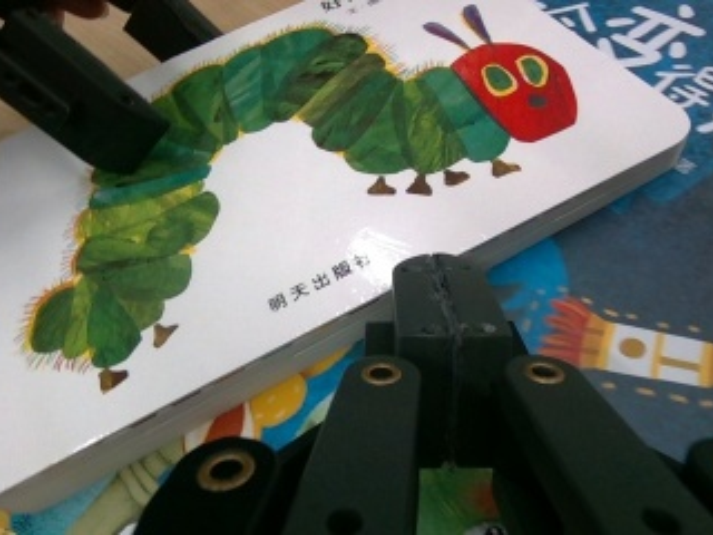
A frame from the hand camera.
range the spot at pixel (671,288) to the white caterpillar board book at (310,201) (centimetres) = 8
the white caterpillar board book at (310,201) distance from viewpoint (centimetres) = 11
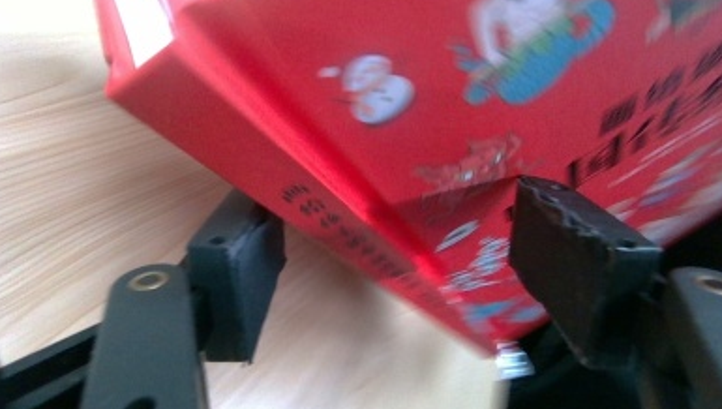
range the red book at (449,121) to the spot at pixel (34,244) (centimetres) = 16
the spot at pixel (387,27) distance from viewpoint (centimetres) = 7
